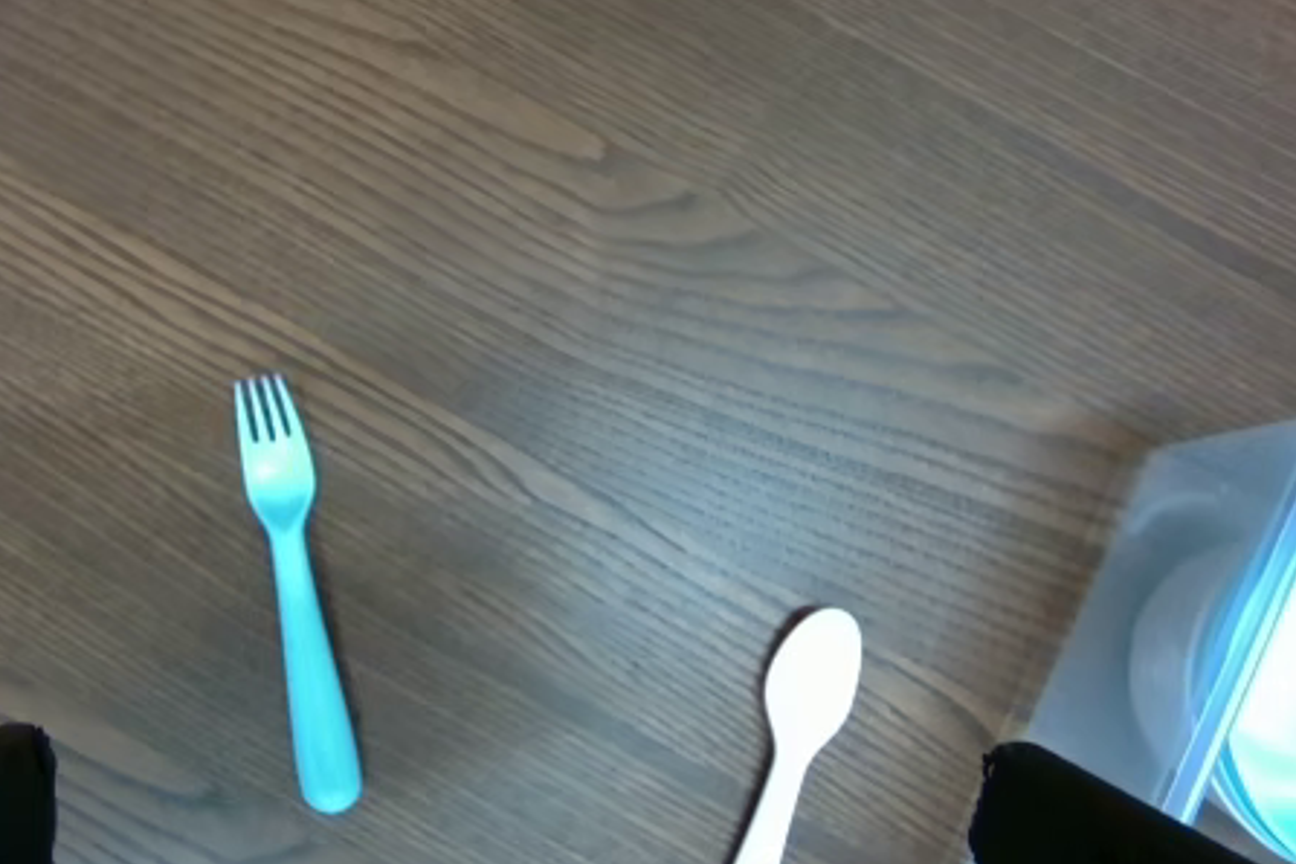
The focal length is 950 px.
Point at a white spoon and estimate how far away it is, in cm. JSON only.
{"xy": [813, 674], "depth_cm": 34.7}
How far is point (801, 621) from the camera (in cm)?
34.9
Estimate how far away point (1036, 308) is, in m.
0.370
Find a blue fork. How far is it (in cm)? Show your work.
Location: (276, 456)
Endpoints: (263, 379), (335, 814)
Apparent span = √((335 − 263)² + (814 − 379)²) = 441 px
Real span ≈ 15.9 cm
Distance = focal length × real span / apparent span = 950 × 15.9 / 441 = 34.3 cm
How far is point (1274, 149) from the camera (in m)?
0.380
